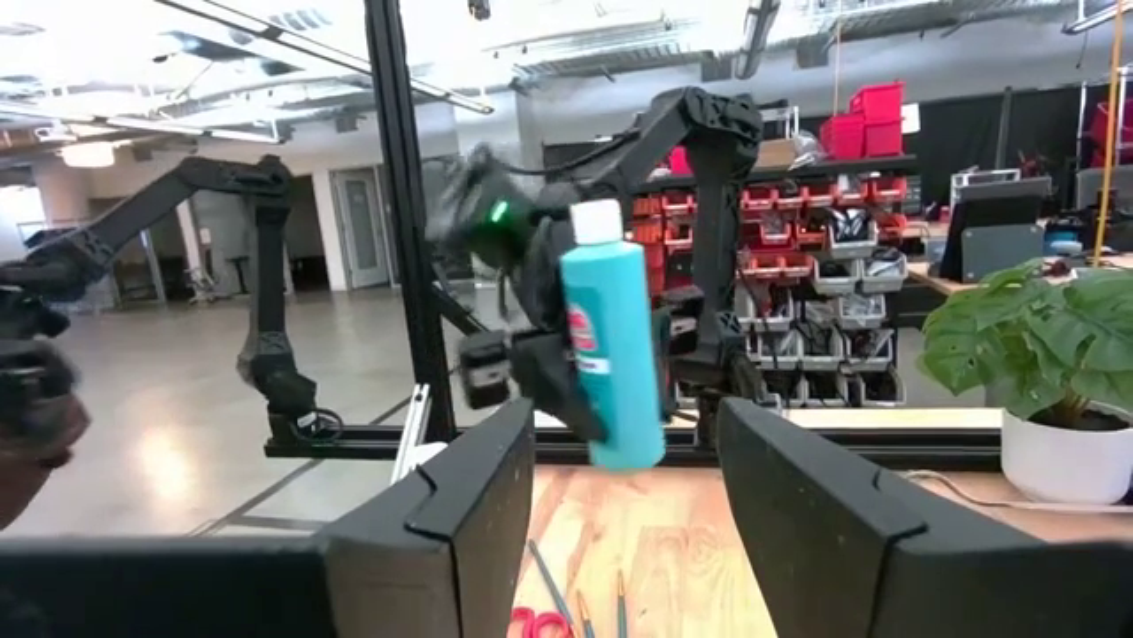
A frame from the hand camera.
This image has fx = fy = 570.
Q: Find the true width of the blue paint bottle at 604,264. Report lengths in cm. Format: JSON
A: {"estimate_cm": 4.9}
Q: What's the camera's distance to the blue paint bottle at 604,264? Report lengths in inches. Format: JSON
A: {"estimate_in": 13.2}
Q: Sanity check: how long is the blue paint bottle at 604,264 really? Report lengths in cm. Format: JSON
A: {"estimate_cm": 16.7}
